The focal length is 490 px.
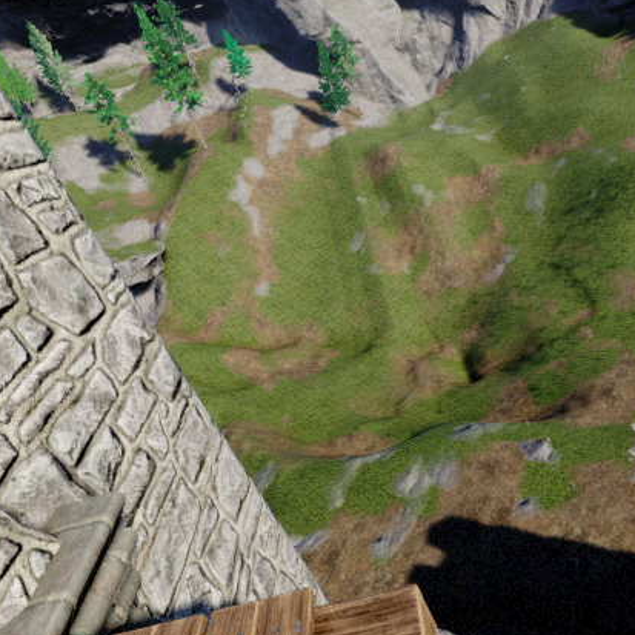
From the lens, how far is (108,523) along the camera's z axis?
3.45 m

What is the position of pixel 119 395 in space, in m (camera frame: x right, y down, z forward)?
(-1.86, 0.74, 4.85)

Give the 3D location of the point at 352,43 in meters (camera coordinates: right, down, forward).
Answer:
(5.26, -38.88, 69.25)

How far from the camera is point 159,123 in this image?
7261 cm

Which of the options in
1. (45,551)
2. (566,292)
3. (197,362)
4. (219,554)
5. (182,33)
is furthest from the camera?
(182,33)

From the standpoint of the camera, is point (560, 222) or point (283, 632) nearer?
point (283, 632)

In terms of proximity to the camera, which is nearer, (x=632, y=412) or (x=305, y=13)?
(x=632, y=412)

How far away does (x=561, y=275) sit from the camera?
40051mm

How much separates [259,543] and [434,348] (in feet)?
127

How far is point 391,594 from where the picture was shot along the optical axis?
7.20 feet

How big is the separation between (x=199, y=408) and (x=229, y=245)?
166ft

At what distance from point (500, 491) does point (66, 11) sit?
271 feet

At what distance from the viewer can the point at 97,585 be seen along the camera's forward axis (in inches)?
135

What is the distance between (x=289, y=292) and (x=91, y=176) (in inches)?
1390

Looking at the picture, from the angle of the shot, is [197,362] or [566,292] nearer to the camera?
[566,292]

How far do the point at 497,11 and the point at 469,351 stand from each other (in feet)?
180

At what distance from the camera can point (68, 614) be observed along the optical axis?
2.95m

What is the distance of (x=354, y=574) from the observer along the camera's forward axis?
2256 centimetres

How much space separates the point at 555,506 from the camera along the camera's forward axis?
2121cm

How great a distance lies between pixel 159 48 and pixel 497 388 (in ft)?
175

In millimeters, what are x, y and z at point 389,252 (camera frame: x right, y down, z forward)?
(7804, -6825, 51404)

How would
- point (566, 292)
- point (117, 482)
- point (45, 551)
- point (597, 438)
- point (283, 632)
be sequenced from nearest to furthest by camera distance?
point (283, 632)
point (45, 551)
point (117, 482)
point (597, 438)
point (566, 292)

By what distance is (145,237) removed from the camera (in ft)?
190
